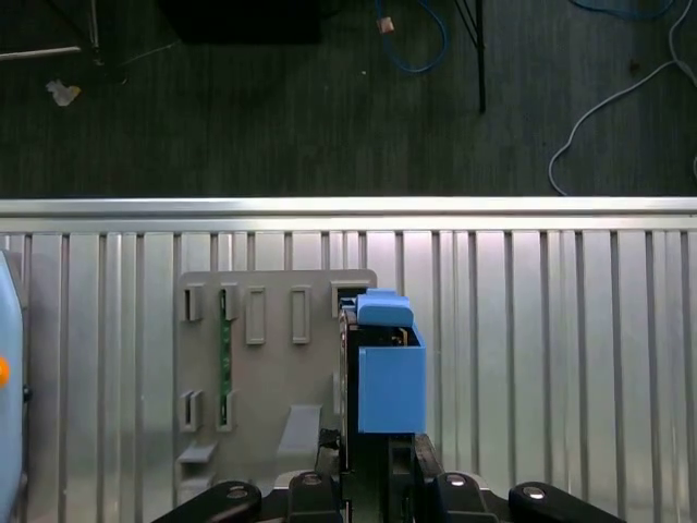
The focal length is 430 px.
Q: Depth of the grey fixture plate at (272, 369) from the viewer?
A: 44.7 centimetres.
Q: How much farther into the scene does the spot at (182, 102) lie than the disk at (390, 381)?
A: 115.6 centimetres.
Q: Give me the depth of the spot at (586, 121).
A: 131.8 centimetres.
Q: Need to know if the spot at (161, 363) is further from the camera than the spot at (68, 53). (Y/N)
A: N.
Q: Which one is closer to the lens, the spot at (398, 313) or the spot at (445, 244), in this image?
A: The spot at (398, 313).
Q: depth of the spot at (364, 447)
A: 12.8 centimetres.
